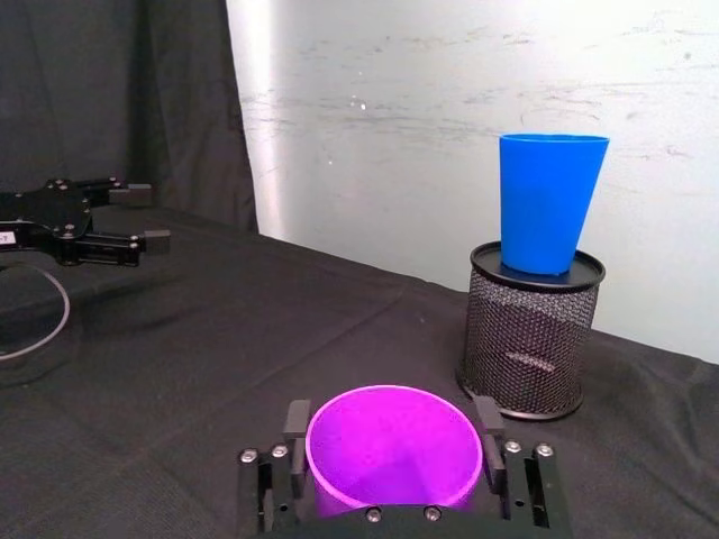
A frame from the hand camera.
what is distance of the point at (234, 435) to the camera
275 mm
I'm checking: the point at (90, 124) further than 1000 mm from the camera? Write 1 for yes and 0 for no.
0
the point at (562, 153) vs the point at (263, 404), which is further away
the point at (263, 404)
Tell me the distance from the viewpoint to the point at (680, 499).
231 mm
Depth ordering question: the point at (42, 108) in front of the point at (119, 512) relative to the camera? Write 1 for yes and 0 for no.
0
